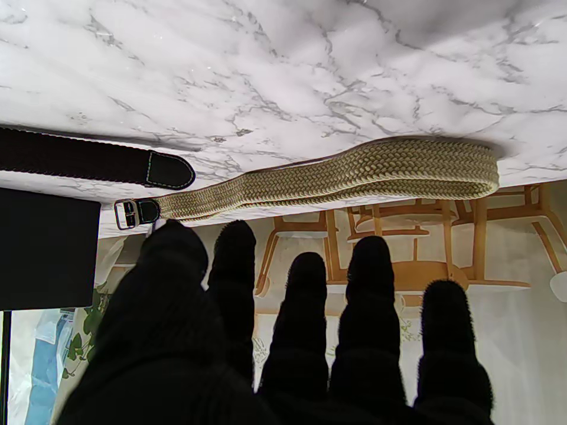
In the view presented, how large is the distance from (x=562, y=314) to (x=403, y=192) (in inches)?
17.28

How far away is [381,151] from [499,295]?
0.456m

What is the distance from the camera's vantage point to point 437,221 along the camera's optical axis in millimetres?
607

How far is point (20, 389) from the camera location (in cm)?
167.5

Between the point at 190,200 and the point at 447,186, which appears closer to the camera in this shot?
the point at 447,186

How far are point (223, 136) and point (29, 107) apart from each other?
0.125m

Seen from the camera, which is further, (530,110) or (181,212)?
(181,212)

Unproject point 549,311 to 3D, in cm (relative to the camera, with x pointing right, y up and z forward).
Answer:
(43.5, -16.3, 51.1)

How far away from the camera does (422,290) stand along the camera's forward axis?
589 mm

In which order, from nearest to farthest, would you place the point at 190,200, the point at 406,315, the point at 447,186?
the point at 447,186, the point at 190,200, the point at 406,315

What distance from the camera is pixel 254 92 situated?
7.62 inches

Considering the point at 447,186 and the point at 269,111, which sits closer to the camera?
the point at 269,111

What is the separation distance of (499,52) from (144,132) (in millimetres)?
228

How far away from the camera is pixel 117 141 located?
262 mm

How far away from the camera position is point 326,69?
17.3cm

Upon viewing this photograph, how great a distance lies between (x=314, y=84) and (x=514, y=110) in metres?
0.137

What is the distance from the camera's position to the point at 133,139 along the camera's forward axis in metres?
0.259

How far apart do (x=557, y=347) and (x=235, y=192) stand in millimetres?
560

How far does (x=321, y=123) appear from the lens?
0.759 ft

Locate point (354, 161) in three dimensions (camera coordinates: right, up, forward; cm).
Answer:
(5.8, 4.1, 26.5)

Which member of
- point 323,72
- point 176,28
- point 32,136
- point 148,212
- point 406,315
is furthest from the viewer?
point 406,315

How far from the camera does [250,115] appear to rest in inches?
8.75

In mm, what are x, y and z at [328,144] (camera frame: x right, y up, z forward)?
(37, 55, 265)
